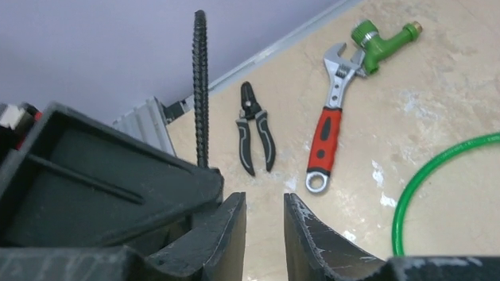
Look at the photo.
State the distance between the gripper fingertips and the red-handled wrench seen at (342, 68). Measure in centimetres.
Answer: 43.9 centimetres
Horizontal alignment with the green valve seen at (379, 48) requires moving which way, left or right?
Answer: right
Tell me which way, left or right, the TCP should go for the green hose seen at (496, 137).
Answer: right
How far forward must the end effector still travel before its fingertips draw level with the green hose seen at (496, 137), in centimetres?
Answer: 21.4 centimetres
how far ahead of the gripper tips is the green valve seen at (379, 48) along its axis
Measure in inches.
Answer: 15.0 inches
